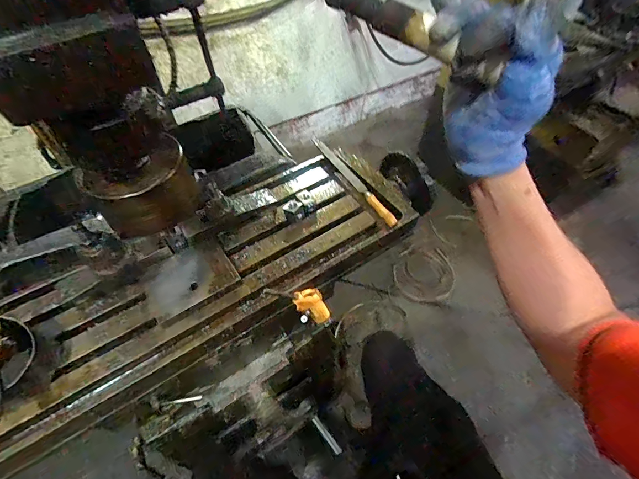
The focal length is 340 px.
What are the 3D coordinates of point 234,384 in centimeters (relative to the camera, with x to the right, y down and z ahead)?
(-15.0, 25.8, 60.6)

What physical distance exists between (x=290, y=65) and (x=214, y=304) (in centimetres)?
155.6

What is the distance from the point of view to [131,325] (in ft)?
1.619

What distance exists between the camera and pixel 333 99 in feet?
6.602

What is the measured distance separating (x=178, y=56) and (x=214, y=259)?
1245 mm

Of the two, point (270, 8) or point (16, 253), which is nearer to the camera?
point (16, 253)

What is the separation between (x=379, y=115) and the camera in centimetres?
224.4

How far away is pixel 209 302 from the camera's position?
506 mm

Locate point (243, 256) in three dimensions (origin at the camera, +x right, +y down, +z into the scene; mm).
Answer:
(-126, 28, 561)

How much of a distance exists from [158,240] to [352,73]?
176.0cm

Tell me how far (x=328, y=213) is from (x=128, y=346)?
1.227 ft

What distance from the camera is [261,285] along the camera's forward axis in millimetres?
537

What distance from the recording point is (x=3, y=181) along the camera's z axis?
4.468 ft

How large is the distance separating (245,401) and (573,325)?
19.98 inches

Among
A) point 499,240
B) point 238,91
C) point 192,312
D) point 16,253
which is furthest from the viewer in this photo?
point 238,91

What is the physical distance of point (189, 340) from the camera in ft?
1.606

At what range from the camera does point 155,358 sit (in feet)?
1.556

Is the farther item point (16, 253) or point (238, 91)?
point (238, 91)

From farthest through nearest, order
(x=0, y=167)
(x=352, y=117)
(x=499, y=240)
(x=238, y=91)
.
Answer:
1. (x=352, y=117)
2. (x=238, y=91)
3. (x=0, y=167)
4. (x=499, y=240)

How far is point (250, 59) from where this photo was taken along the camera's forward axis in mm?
1617

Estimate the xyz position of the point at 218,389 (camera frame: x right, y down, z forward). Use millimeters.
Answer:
(-179, 267, 605)

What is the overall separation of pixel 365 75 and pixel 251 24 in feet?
2.423

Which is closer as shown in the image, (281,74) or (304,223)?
(304,223)
